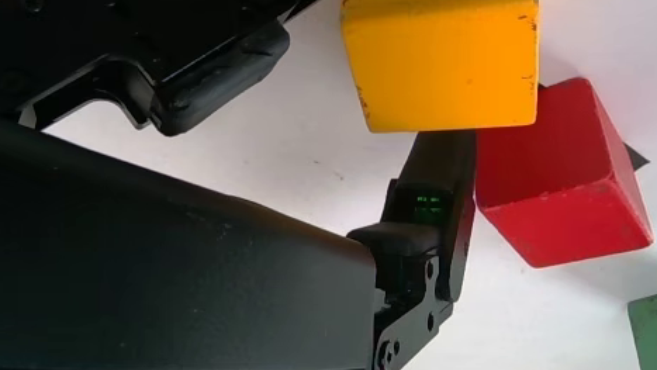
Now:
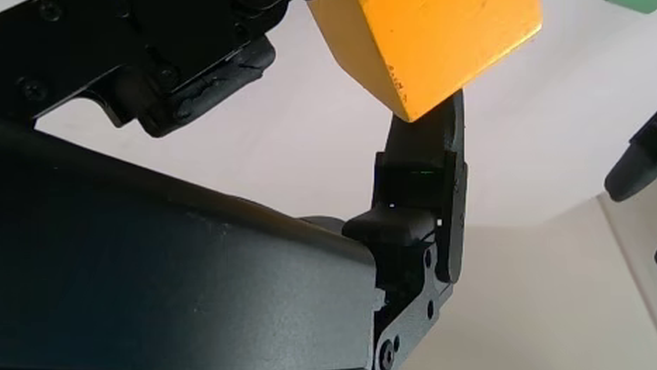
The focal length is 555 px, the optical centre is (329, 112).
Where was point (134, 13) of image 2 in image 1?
on the gripper
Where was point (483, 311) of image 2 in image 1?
out of view
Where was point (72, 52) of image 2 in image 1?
on the gripper
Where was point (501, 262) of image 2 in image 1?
out of view
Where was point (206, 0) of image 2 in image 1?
on the gripper
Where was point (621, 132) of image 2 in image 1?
out of view
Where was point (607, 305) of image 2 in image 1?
out of view
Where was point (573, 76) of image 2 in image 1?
out of view
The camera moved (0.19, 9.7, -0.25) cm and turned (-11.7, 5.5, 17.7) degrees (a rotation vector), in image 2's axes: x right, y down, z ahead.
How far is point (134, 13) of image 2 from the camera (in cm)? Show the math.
Same point in image 1: it moves with the camera, so can't triangulate
Depth by eye ≈ 8.1 cm
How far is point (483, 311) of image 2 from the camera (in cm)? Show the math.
Same point in image 1: out of view, so can't triangulate
Depth by eye ≈ 84.2 cm
